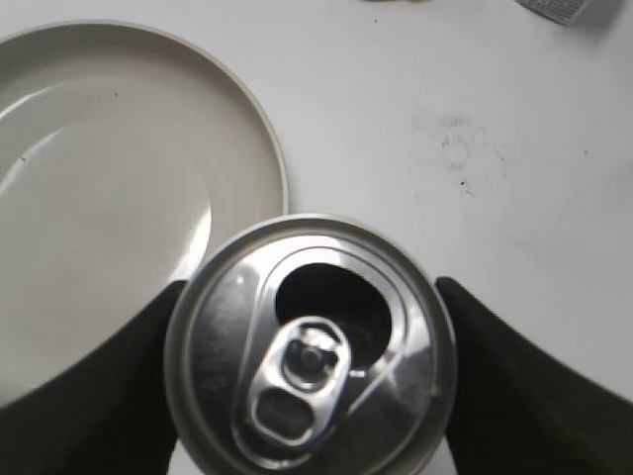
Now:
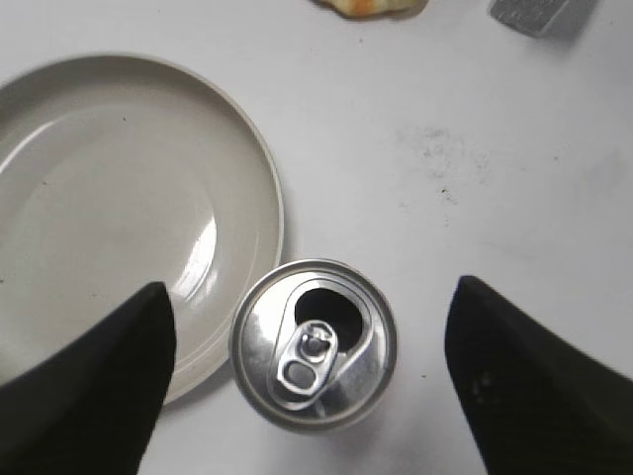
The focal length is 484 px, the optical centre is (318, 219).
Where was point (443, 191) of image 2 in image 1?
[462, 183]
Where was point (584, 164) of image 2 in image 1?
[613, 162]
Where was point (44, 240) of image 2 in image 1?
[23, 223]
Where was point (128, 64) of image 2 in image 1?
[123, 34]
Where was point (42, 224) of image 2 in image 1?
[21, 204]
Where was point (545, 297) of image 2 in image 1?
[570, 303]
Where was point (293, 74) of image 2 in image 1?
[303, 54]
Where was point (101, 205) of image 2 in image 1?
[88, 186]
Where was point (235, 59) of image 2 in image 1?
[241, 36]
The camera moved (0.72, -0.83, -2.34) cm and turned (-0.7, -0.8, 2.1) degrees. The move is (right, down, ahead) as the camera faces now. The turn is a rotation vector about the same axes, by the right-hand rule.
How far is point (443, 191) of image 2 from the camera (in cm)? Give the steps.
Same point in image 1: (462, 183)
Lens distortion: small
Without the rotation = (462, 183) rotated by (0.7, 0.8, -2.1) degrees = (468, 171)
Parallax in x = 468 - 443 = 25 px
Pixels from centre = 468 - 318 = 150 px
Depth = (focal length * move right - pixels from centre * move ahead) / parallax = (484 * 0.72 - 150 * (-2.34)) / 25 = (348.48 - (-351)) / 25 = 699.48 / 25 = 28.0 cm
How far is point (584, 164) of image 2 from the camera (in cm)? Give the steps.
Same point in image 1: (613, 162)
Lens distortion: small
Without the rotation = (613, 162) rotated by (0.7, 0.8, -2.1) degrees = (620, 144)
Parallax in x = 620 - 584 = 36 px
Pixels from centre = 620 - 318 = 302 px
Depth = (focal length * move right - pixels from centre * move ahead) / parallax = (484 * 0.72 - 302 * (-2.34)) / 36 = (348.48 - (-706.68)) / 36 = 1055.16 / 36 = 29.3 cm
